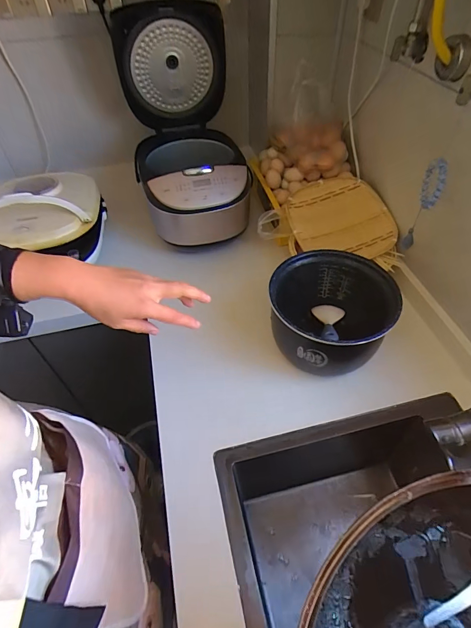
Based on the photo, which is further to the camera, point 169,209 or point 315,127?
point 315,127

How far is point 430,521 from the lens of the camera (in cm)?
38.1

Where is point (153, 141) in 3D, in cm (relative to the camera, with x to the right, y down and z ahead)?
(-22.2, -46.6, 96.5)

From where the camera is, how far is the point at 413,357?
790mm

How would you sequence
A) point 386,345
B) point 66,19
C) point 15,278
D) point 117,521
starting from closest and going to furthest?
1. point 15,278
2. point 117,521
3. point 386,345
4. point 66,19

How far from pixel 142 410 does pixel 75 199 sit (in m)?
0.650

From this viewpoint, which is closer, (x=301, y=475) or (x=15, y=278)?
(x=15, y=278)

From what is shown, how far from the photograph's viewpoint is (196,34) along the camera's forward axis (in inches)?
32.43

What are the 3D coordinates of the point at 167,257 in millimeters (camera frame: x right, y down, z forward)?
(-181, -152, 962)

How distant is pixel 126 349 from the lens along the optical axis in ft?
3.531

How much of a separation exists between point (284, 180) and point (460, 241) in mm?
449

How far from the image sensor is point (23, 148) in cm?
108.8

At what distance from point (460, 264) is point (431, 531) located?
2.062 ft

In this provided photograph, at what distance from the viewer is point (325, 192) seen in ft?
2.867

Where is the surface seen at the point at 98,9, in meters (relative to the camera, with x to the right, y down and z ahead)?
(-0.345, -0.765, 0.897)

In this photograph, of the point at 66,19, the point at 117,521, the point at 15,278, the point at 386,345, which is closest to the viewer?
the point at 15,278

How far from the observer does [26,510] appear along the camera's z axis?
0.953 ft

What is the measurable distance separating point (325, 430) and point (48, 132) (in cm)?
114.3

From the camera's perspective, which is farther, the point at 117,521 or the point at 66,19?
the point at 66,19

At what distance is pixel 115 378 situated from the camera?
43.06 inches

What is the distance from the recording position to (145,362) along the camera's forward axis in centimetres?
110.8

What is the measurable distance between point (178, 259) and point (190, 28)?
53.1cm

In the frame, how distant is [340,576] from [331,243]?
0.648m
